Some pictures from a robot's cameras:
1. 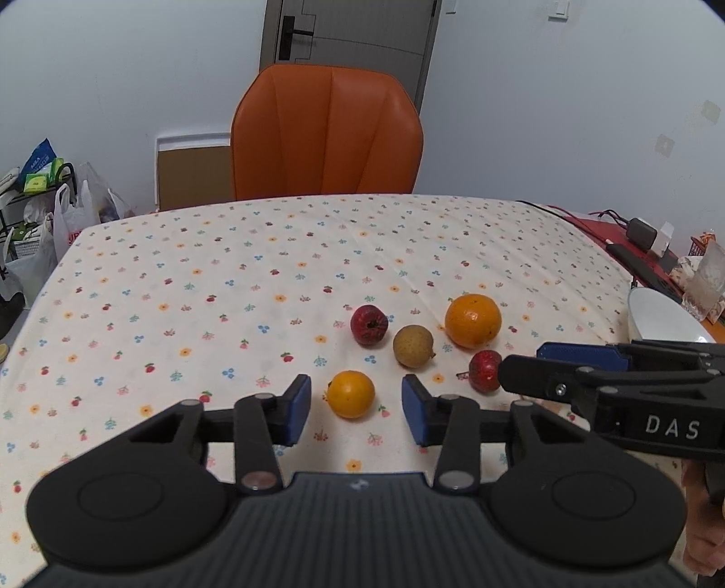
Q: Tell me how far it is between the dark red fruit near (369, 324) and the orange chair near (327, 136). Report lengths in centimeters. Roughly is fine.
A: Roughly 76 centimetres
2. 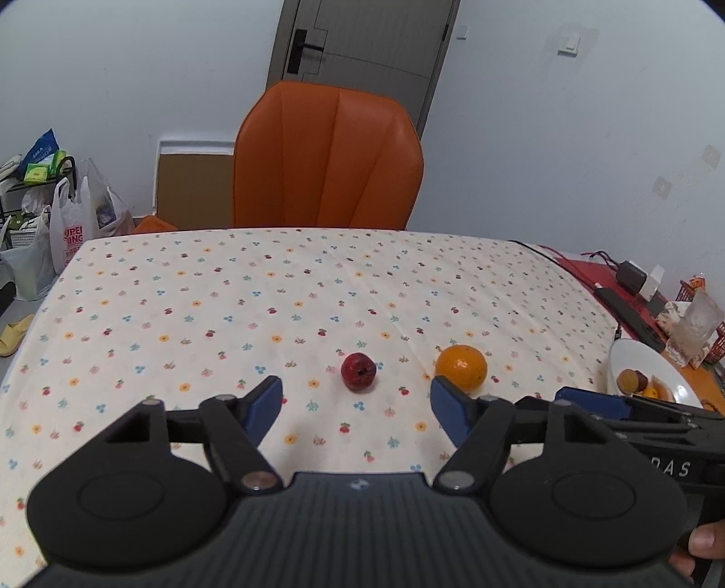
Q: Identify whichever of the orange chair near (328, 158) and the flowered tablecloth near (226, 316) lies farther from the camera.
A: The orange chair
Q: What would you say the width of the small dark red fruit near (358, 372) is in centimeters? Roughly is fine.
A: Roughly 3 centimetres
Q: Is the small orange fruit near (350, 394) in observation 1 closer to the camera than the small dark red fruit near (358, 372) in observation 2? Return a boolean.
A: True
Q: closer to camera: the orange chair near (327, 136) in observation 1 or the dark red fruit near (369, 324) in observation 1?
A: The dark red fruit
